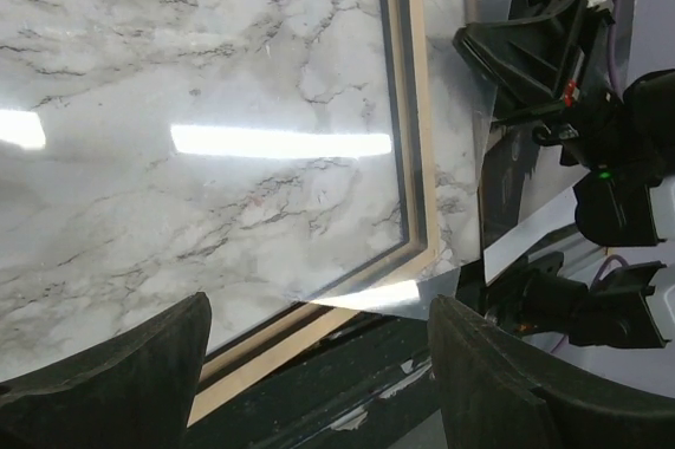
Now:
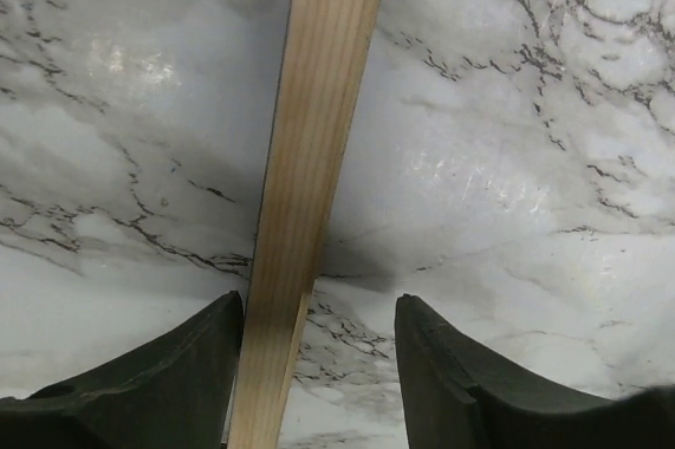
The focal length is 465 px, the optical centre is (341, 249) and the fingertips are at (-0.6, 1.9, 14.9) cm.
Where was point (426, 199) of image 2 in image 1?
out of view
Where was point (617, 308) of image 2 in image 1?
[145, 151]
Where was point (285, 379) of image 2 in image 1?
out of view
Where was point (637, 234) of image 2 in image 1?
[98, 87]
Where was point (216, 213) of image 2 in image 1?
out of view
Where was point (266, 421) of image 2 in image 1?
out of view
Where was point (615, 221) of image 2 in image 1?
[69, 83]
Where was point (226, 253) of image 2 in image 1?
out of view
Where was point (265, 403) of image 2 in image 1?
out of view
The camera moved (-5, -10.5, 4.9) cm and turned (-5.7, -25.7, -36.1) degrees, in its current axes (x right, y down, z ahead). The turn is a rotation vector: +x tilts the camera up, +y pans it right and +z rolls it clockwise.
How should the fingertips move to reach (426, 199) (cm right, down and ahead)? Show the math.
Match in image 1: out of view, so can't triangulate
Estimated depth ~ 14.1 cm
Right of the camera = (x - centre x) * depth / focal length = (426 - 341) * 14.1 / 465 = 2.6 cm
Down from the camera = (y - centre y) * depth / focal length = (199 - 249) * 14.1 / 465 = -1.5 cm
Offset = (right, down, depth) - fingertips = (2.6, -1.5, 14.1) - (-0.6, 1.9, 14.9) = (3.2, -3.4, -0.8) cm
Between the fingers? no
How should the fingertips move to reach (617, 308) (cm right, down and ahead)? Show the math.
Match in image 1: (145, 151)
Lens distortion: small
Corrected for the turn = (145, 151) rotated by (5.7, 25.7, 36.1) degrees = (455, 77)
Shift in y = 77 - 308 = -231 px
Pixels from centre = 77 - 249 = -172 px
Depth = (focal length * move down - pixels from centre * move ahead) / shift = (465 * (-10.5) - (-172) * 4.9) / (-231) = (-4882.5 - (-842.8)) / (-231) = -4039.7 / (-231) = 17.5 cm
Right of the camera = (x - centre x) * depth / focal length = (617 - 341) * 17.5 / 465 = 10.4 cm
Down from the camera = (y - centre y) * depth / focal length = (308 - 249) * 17.5 / 465 = 2.2 cm
Offset = (right, down, depth) - fingertips = (10.4, 2.2, 17.5) - (-0.6, 1.9, 14.9) = (11.0, 0.3, 2.6) cm
Between the fingers? no
